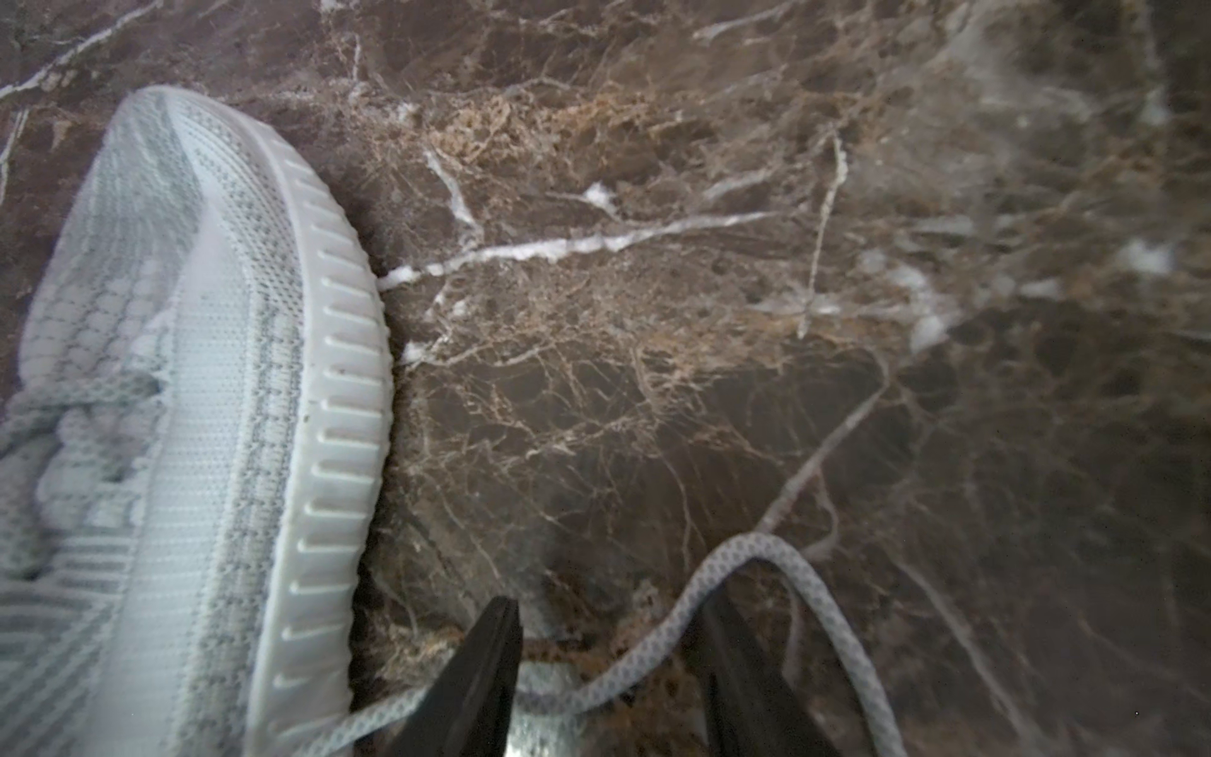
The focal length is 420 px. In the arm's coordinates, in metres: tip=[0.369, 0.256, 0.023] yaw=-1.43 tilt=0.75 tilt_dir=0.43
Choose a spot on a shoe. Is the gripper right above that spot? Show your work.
Shoe: at (195, 429)
Where the gripper would land: (614, 609)
Gap right in the image ≈ -0.089 m
Gap up in the image ≈ 0.039 m
Image right, in the arm's axes = (cos(yaw), sin(yaw)) = (cos(-1.43), sin(-1.43)) = (0.140, -0.990)
Image up, in the arm's axes = (-sin(yaw), cos(yaw)) = (0.990, 0.140)
Move = gap right × image right + gap up × image up = -0.089 × (0.140, -0.990) + 0.039 × (0.990, 0.140) = (0.026, 0.094) m
New position = tip + move = (0.369, 0.256) + (0.026, 0.094) = (0.395, 0.350) m
Distance to move = √(0.026² + 0.094²) = 0.098 m
Lined up (within 0.02 m)? 0.098 ≥ 0.02, so no
